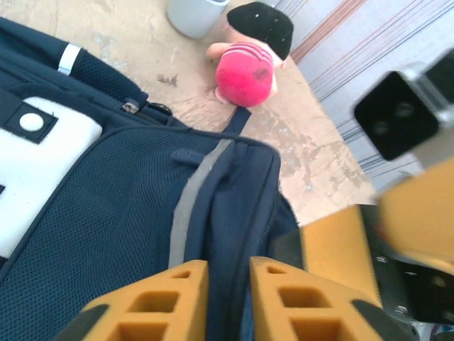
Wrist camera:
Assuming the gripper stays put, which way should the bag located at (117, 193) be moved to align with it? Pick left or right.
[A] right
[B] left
[A] right

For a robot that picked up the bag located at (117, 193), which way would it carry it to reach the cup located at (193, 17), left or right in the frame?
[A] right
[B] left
[A] right

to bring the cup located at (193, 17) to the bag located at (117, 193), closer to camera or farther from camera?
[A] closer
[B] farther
[A] closer

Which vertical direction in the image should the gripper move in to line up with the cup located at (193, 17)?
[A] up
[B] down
[A] up

